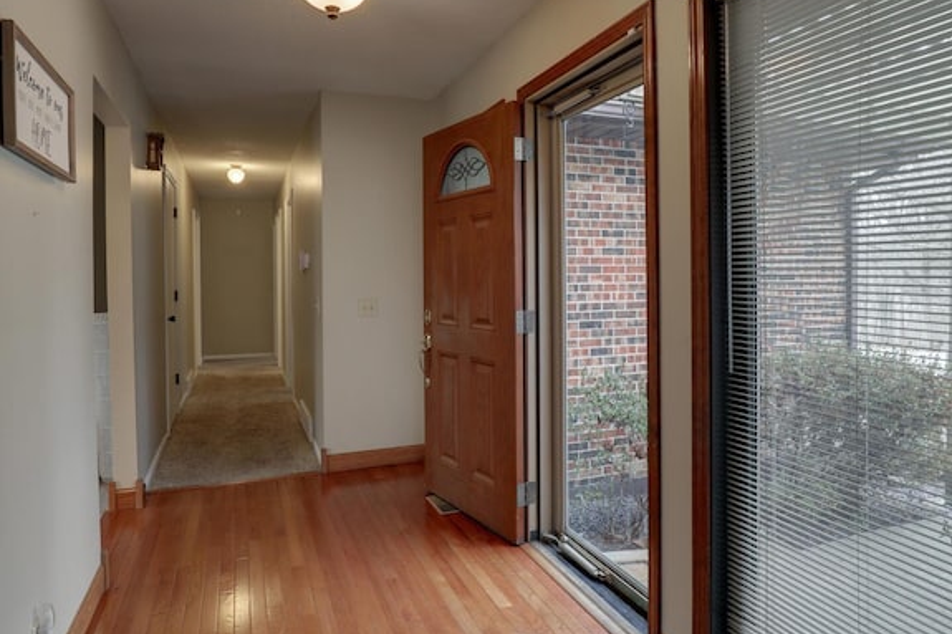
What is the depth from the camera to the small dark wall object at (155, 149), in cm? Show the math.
Edge pixels: (155, 132), (154, 171)
Real size across the view ≈ 23.8 cm
Apparent size = √((155 - 154)² + (171 - 132)²) = 39 px
Focal length ≈ 660 px
Depth = focal length · real size / apparent size = 660 · 23.8 / 39 = 402.8 cm
